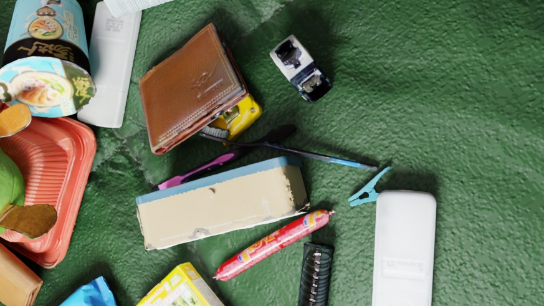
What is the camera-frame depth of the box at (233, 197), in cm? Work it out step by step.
Edges: (139, 223), (304, 182)
Actual size across the line of sight ~ 17.6 cm
Size in the image = sqrt((304 - 139)**2 + (223 - 182)**2) = 170 px
Focal length ~ 570 px
Depth = focal length * actual size / size in the image = 570 * 17.6 / 170 = 59.0 cm
